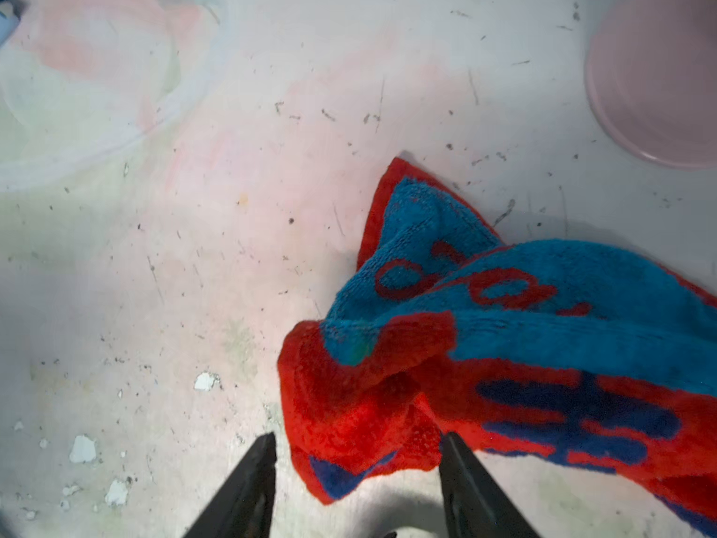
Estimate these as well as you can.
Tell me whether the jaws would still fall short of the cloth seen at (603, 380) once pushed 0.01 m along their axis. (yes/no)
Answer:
yes
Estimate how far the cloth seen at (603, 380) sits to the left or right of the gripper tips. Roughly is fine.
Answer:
I'd say 4 in right.
